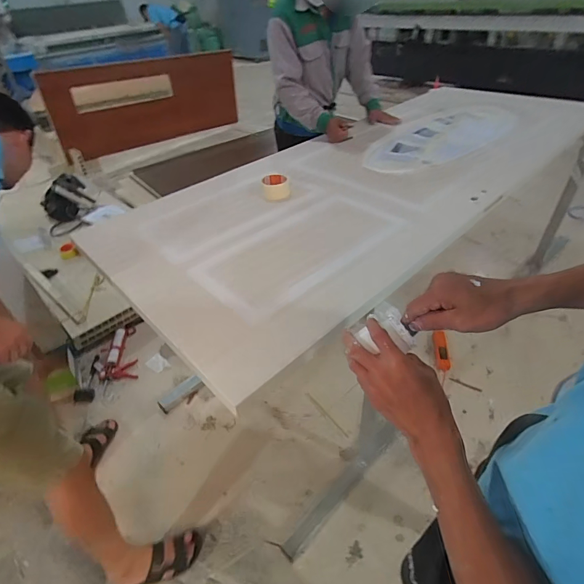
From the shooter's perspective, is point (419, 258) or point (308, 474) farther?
point (308, 474)

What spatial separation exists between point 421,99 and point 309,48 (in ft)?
2.29

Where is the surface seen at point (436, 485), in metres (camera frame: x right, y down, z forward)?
(0.146, 0.196, 0.371)

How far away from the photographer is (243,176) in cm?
131.3

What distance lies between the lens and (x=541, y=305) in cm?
38.9

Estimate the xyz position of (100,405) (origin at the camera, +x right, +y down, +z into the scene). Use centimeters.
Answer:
(-86.1, 50.9, 161.3)

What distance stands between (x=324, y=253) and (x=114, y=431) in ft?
4.04

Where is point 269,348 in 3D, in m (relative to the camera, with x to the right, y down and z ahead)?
(-0.043, 0.108, 0.689)

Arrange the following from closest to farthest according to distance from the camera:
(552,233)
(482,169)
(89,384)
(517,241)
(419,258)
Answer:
(419,258)
(482,169)
(89,384)
(552,233)
(517,241)

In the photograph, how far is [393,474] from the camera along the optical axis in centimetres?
124.2

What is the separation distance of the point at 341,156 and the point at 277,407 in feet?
3.44

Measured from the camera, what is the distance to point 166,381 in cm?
168.9

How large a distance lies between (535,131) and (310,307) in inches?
52.20

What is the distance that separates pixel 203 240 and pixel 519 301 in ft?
2.64

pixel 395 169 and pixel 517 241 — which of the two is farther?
pixel 517 241

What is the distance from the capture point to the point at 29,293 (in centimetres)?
164.5

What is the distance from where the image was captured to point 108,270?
2.942 feet

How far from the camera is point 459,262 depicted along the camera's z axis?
7.430ft

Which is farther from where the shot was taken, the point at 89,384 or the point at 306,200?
the point at 89,384

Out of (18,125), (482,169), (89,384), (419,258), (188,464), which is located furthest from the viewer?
(89,384)

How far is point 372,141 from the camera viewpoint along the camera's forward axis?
150.1cm

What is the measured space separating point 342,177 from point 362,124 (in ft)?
1.45

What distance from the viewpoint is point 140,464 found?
4.519 ft
